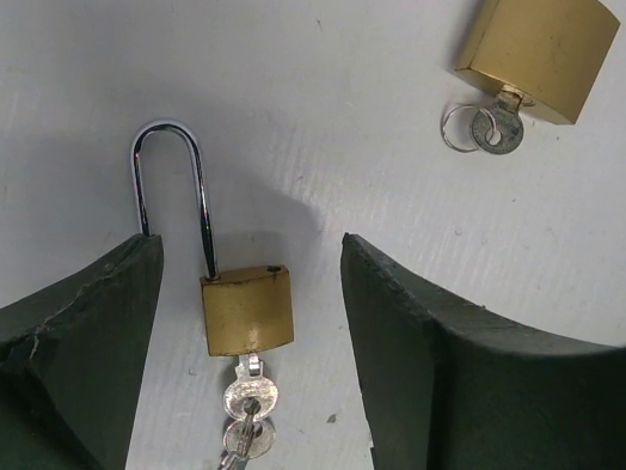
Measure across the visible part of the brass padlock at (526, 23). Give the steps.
Real span: about 4.8 cm
Edge pixels: (483, 4), (603, 59)
Span in pixels = sqrt((603 - 483)^2 + (59 - 4)^2) = 132 px
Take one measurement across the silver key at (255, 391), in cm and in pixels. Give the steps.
Real span: about 1.7 cm
Edge pixels: (234, 382), (276, 400)
Span in pixels = sqrt((276 - 234)^2 + (400 - 382)^2) = 46 px
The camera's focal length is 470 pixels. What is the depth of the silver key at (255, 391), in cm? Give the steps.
Depth = focal length * real span / span in pixels = 470 * 1.7 / 46 = 17.4 cm
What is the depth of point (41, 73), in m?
0.14
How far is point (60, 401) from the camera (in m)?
0.07
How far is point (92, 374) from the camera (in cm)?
8.8
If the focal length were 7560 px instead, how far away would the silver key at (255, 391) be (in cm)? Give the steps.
Depth = focal length * real span / span in pixels = 7560 * 1.7 / 46 = 279.4 cm
